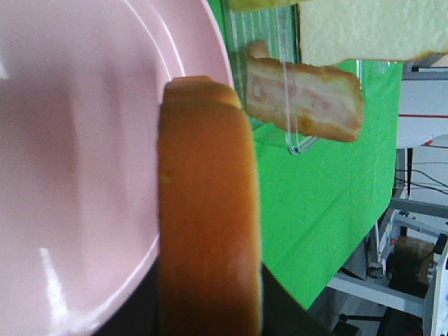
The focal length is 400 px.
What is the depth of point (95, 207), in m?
0.199
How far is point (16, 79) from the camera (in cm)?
16.1
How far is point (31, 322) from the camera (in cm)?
17.8
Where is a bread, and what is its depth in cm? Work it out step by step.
Position in the image: (210, 250)
Edge pixels: (160, 232), (259, 231)
Size in the image = √((259 - 160)² + (232 - 231)²) = 99 px
Physical size ≈ 1.8 cm
Distance = focal length · physical size / size in the image = 400 · 1.8 / 99 = 7.3 cm
